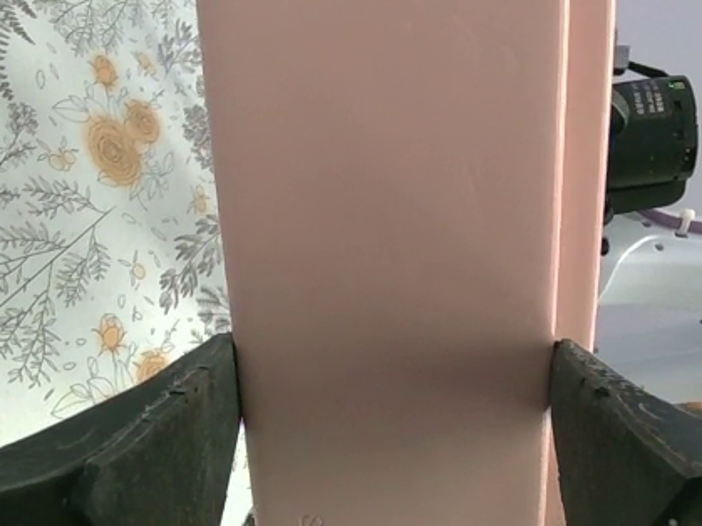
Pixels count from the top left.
Depth estimate for point <694, 205>, please. Answer in metres. 0.732 meters
Depth estimate for point <178, 320>, please. Answer in metres. 0.424 meters
Depth estimate for point <530, 428>, please. Answer in metres. 0.140 meters
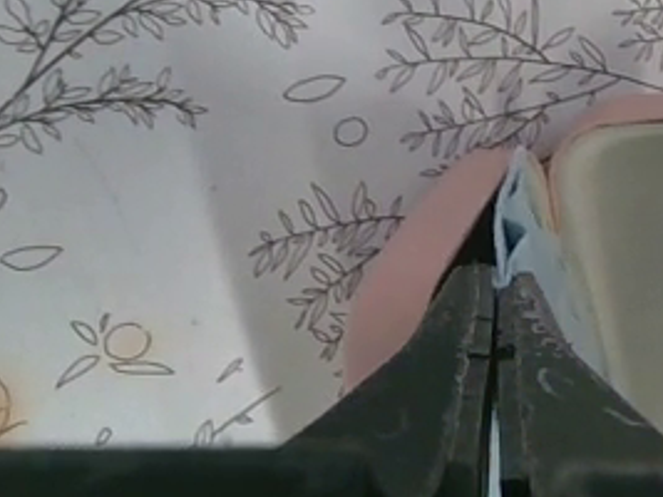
Depth estimate for point <420, 108>, please. Answer in metres. 0.188 meters
Depth estimate for point <162, 147>, please. Answer in metres. 0.174 meters
Depth estimate for point <346, 83>, please. Answer in metres. 0.181 meters
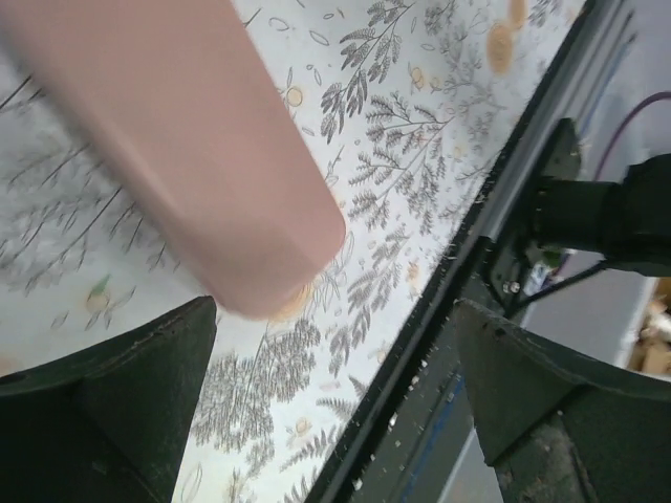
Depth estimate for point <128, 468>, please. Answer in metres. 0.089 meters
Depth estimate for point <297, 362>, please. Answer in metres. 0.237 meters
Depth estimate for point <167, 250>, please. Answer in metres. 0.178 meters
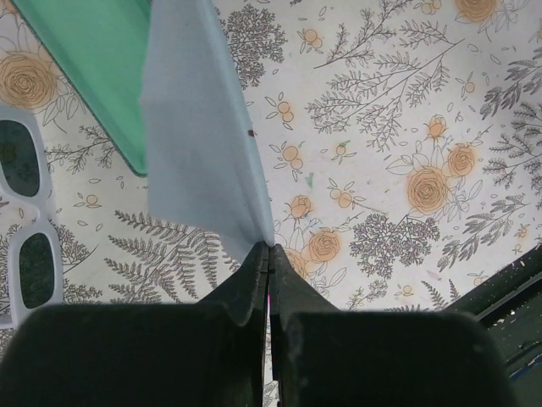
Depth estimate for point <281, 153>, please. Answer in metres. 0.267 meters
Depth estimate for point <66, 388>, please. Answer in metres. 0.029 meters
Depth estimate for point <15, 226>, please. Answer in metres. 0.239 meters
